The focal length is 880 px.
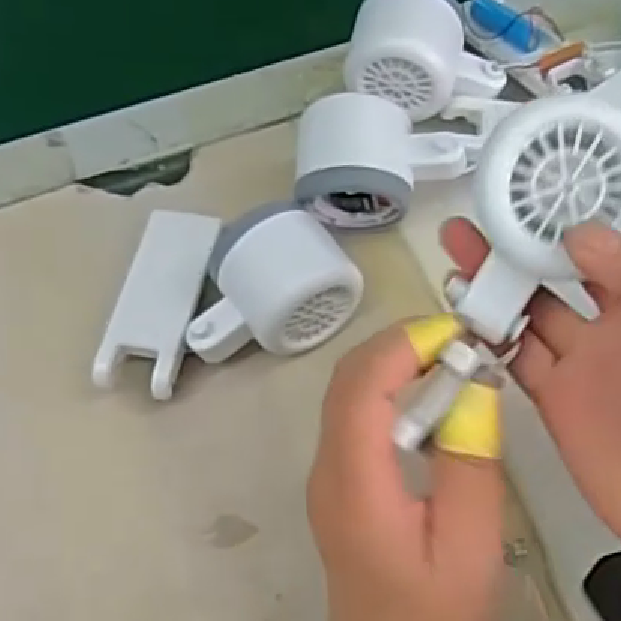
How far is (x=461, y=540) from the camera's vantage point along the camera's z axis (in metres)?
0.283

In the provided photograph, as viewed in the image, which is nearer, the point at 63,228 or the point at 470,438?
the point at 470,438

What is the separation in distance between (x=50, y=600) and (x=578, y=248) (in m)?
0.283

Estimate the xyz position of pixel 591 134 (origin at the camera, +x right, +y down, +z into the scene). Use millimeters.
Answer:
(86, -54, 266)

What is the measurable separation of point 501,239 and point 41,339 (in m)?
0.270

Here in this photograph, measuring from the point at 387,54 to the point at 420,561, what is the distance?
0.892 feet

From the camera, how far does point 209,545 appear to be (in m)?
0.406

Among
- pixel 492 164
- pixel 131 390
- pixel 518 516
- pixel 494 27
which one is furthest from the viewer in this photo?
pixel 494 27

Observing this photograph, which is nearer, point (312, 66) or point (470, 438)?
point (470, 438)

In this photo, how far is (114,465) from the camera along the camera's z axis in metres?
0.428

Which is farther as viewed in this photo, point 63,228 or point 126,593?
point 63,228

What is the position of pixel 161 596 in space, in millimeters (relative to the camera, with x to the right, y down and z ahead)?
(-66, 127, 398)

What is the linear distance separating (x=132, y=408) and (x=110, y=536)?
0.062 meters

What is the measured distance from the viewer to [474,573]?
28.3cm

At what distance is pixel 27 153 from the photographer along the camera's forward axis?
0.507 metres

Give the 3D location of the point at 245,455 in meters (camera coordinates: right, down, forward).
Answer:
(-0.031, 0.068, 0.421)

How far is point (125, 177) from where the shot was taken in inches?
19.47

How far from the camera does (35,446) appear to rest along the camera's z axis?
1.431 feet

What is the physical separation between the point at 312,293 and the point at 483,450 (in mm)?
145

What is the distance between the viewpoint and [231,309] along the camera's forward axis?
0.419 meters

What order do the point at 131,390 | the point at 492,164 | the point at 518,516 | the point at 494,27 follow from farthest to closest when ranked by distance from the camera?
the point at 494,27 → the point at 131,390 → the point at 518,516 → the point at 492,164

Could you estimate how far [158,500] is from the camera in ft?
1.370

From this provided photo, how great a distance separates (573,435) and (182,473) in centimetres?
20.0
